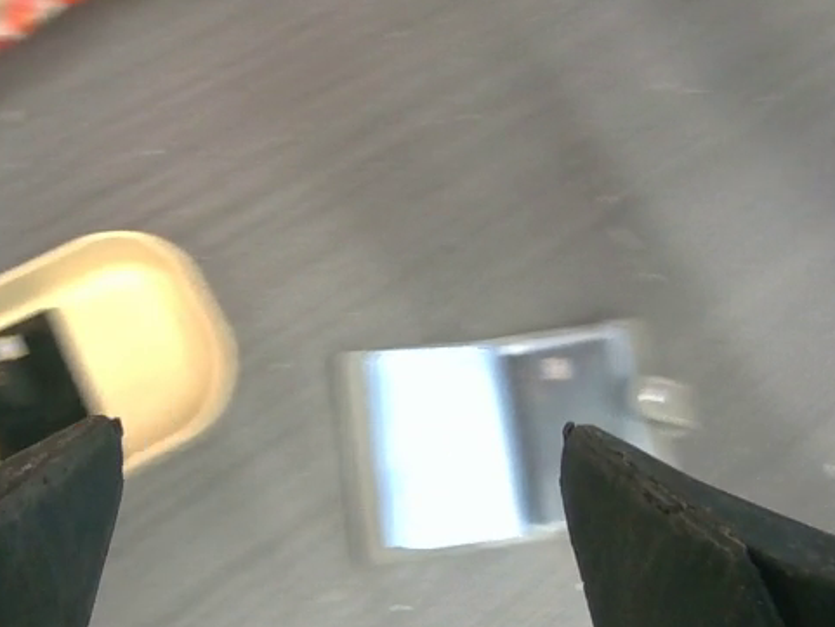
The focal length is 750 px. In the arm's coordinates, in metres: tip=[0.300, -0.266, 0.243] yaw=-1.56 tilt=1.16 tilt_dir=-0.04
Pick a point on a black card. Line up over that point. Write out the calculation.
Black card: pixel (13, 362)
Going straight down, the gripper lands at: (284, 511)
Offset right in the image: about -0.132 m
Offset up in the image: about 0.067 m
Image right, in the arm's axes = (cos(yaw), sin(yaw)) = (cos(-1.56), sin(-1.56)) = (0.011, -1.000)
Image up, in the arm's axes = (-sin(yaw), cos(yaw)) = (1.000, 0.011)
Move = offset right * image right + offset up * image up = -0.132 * (0.011, -1.000) + 0.067 * (1.000, 0.011) = (0.066, 0.133) m
Goal = tip + move = (0.300, -0.266) + (0.066, 0.133) = (0.366, -0.133) m
Distance to move = sqrt(0.066^2 + 0.133^2) = 0.148 m
Lined up to begin with (within 0.02 m)? 0.148 >= 0.02, so no
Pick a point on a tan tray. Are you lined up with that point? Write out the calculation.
Tan tray: pixel (144, 330)
Going straight down, the gripper lands at: (284, 511)
Offset right in the image: about -0.072 m
Offset up in the image: about 0.086 m
Image right, in the arm's axes = (cos(yaw), sin(yaw)) = (cos(-1.56), sin(-1.56)) = (0.011, -1.000)
Image up, in the arm's axes = (-sin(yaw), cos(yaw)) = (1.000, 0.011)
Move = offset right * image right + offset up * image up = -0.072 * (0.011, -1.000) + 0.086 * (1.000, 0.011) = (0.085, 0.073) m
Goal = tip + move = (0.300, -0.266) + (0.085, 0.073) = (0.385, -0.193) m
Distance to move = sqrt(0.085^2 + 0.073^2) = 0.112 m
Lined up (within 0.02 m)? 0.112 >= 0.02, so no
